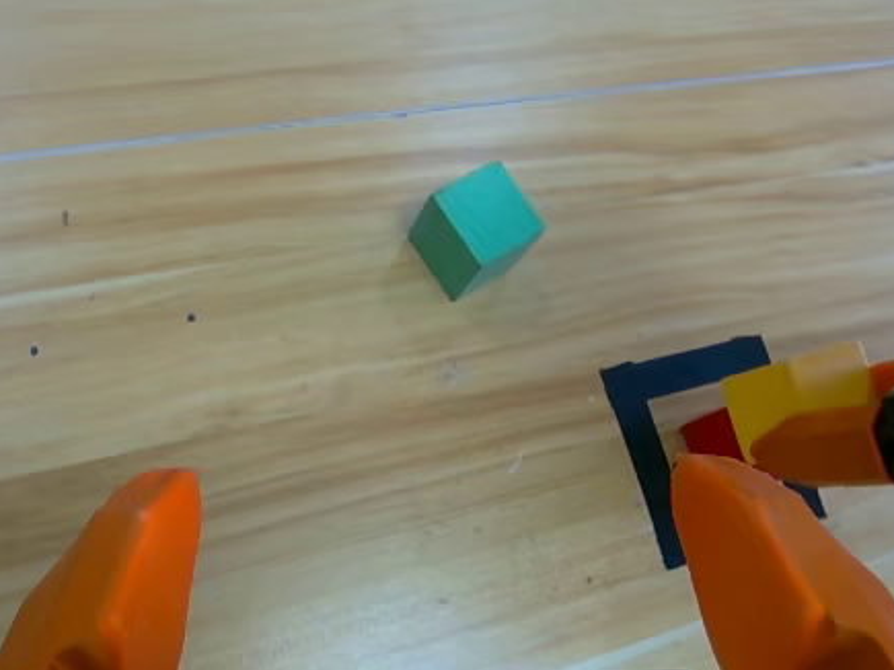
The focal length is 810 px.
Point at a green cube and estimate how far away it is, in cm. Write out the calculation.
Position in the image: (475, 229)
Edge pixels: (426, 260), (522, 196)
Apparent size = sqrt((522 - 426)^2 + (260 - 196)^2) = 115 px
True size ≈ 5.3 cm
Depth = focal length * true size / apparent size = 810 * 5.3 / 115 = 37.3 cm
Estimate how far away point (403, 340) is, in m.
0.382
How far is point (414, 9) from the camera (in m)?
0.428
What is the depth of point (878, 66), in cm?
50.6
